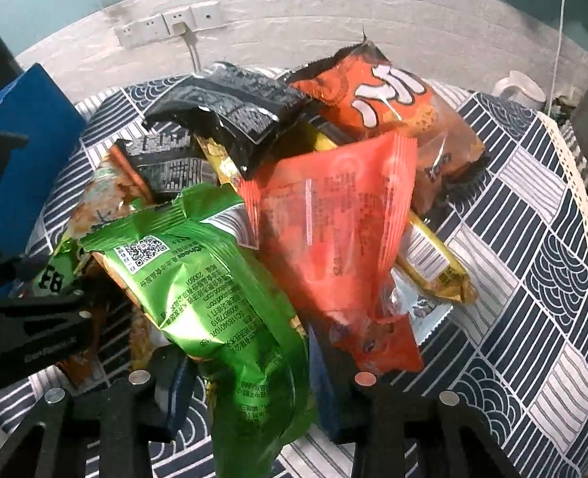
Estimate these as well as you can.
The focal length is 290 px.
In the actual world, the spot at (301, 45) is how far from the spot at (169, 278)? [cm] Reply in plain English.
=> Somewhere around 80.0 cm.
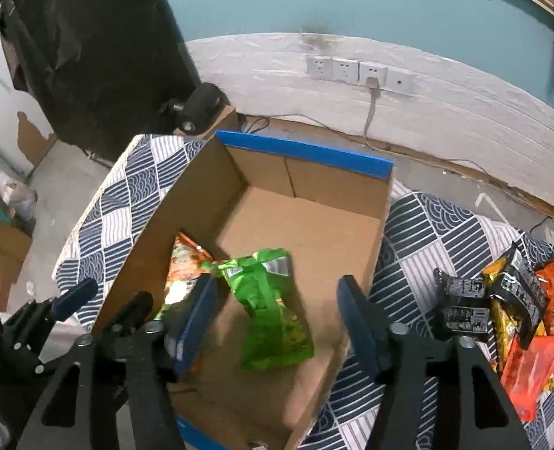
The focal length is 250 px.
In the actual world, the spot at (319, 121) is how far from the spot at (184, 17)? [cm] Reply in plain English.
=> Somewhere around 68.2 cm.
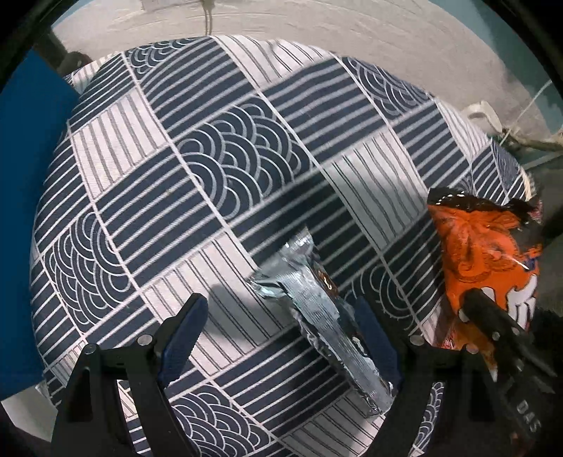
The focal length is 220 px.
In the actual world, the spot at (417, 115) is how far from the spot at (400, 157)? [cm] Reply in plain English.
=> Somewhere around 4.9 cm.
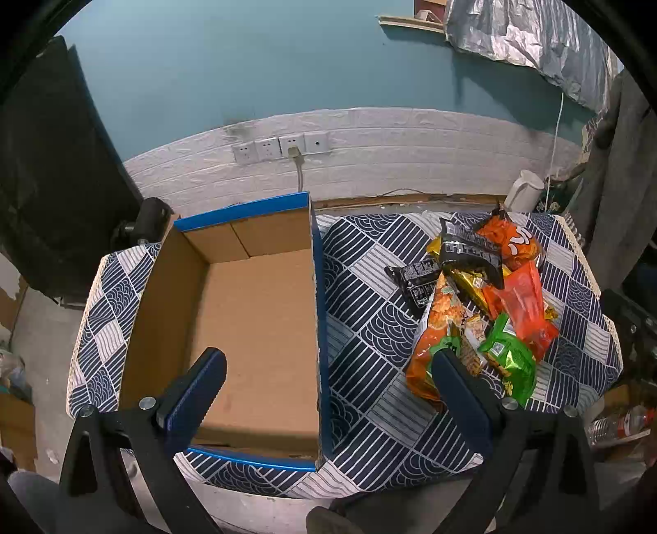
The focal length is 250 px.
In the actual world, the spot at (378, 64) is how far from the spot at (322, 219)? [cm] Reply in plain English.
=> Somewhere around 56.1 cm.
